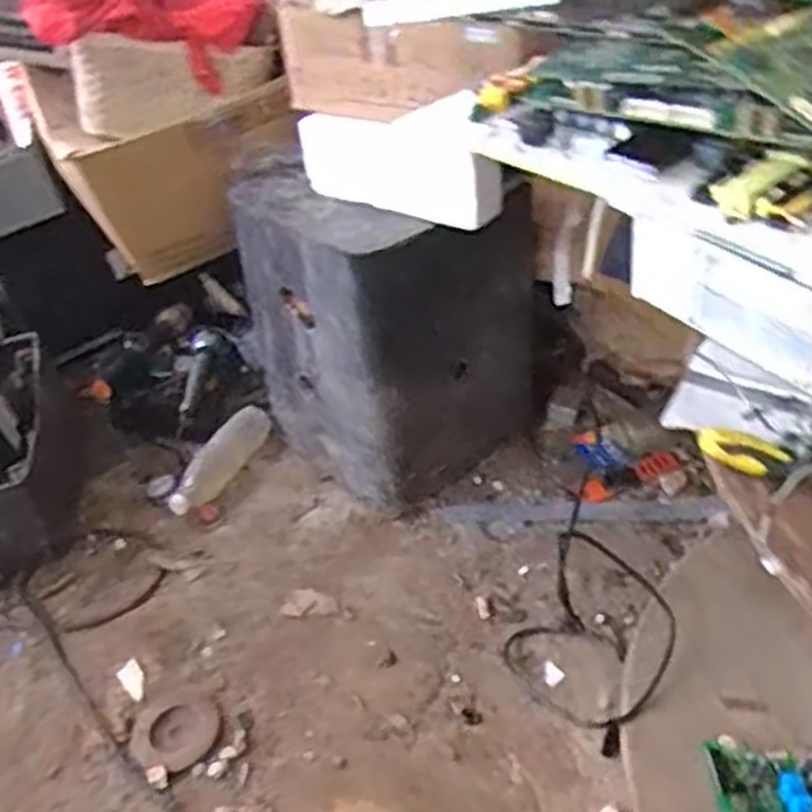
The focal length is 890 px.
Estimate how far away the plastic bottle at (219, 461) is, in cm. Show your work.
Edge pixels: (265, 411), (173, 513)
True span ≈ 20.3 cm
Apparent span = √((265 − 173)² + (513 − 411)²) = 137 px
Distance from the camera = focal length × true span ÷ apparent span = 890 × 20.3 ÷ 137 = 131.9 cm
